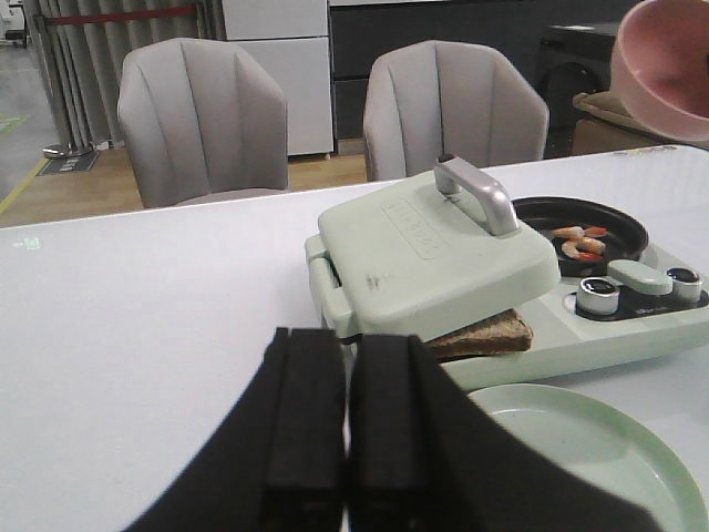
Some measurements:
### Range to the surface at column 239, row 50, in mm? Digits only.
1679

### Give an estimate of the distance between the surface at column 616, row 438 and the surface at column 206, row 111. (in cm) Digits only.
151.5

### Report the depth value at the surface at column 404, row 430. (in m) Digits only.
0.086

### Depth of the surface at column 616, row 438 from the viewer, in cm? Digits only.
41.4

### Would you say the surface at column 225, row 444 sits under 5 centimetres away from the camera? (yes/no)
No

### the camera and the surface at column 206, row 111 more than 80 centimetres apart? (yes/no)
Yes

